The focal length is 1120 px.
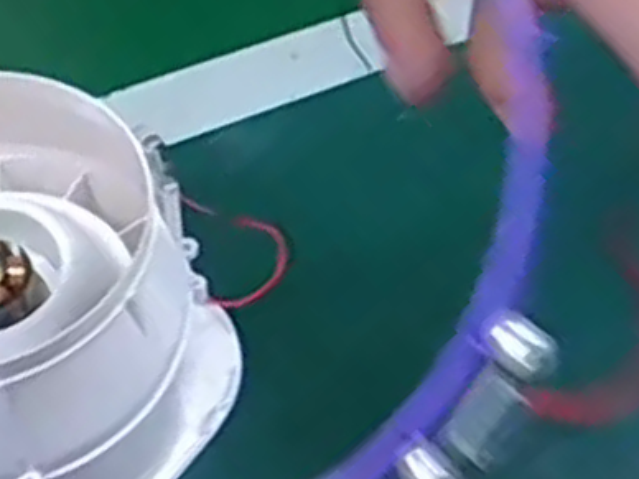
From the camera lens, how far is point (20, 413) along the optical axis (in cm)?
30.3

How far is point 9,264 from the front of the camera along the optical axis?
0.348 m

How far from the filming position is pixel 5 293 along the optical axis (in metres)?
0.341

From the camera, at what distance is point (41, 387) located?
30.4cm

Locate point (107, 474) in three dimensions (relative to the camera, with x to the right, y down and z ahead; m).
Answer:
(-0.072, 0.079, 0.378)

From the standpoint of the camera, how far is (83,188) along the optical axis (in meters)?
0.406

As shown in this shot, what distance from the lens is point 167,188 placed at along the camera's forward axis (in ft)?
1.099

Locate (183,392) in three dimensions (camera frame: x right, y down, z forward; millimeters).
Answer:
(-48, 54, 397)

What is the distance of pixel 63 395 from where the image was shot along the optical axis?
31.1cm

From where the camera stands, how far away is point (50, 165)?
39.9 centimetres

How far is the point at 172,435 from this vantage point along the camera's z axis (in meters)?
0.386

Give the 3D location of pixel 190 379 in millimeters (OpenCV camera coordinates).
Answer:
(-46, 50, 400)
